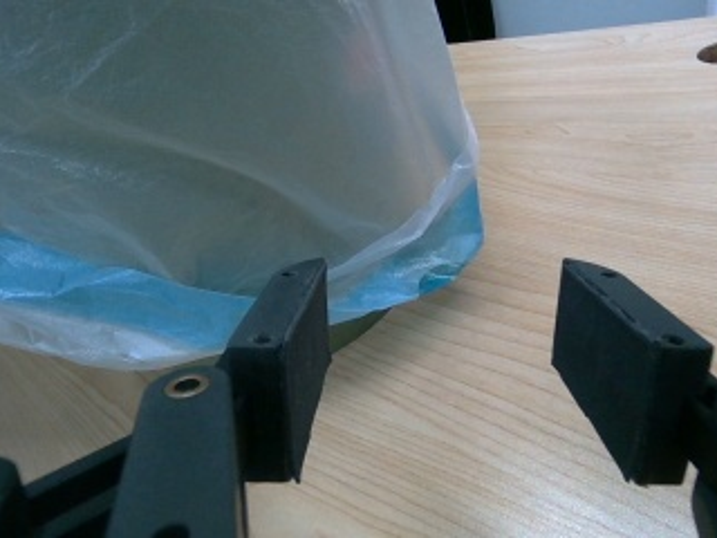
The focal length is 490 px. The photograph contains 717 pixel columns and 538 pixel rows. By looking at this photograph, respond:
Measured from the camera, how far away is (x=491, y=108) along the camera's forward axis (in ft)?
1.28

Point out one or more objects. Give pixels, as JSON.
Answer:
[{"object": "blue band", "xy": [61, 279]}]

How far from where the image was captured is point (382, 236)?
0.20 metres

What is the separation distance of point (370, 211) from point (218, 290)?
0.06m

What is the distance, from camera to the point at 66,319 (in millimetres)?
171

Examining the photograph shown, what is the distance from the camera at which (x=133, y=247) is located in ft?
0.55

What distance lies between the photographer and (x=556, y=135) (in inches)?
12.63

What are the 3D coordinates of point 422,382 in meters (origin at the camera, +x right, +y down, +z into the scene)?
(0.027, 0.046, 0.198)

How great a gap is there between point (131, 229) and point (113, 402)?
0.445 ft

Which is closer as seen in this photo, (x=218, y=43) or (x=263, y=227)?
(x=218, y=43)

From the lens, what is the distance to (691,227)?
212 mm

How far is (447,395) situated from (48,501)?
0.478 ft

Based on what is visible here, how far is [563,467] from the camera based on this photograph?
0.15m

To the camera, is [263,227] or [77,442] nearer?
[263,227]

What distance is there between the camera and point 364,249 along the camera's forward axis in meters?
0.19

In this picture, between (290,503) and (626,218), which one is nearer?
(290,503)

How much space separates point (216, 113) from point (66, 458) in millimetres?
185

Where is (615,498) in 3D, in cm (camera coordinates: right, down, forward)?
(7.7, 6.9, 13.8)
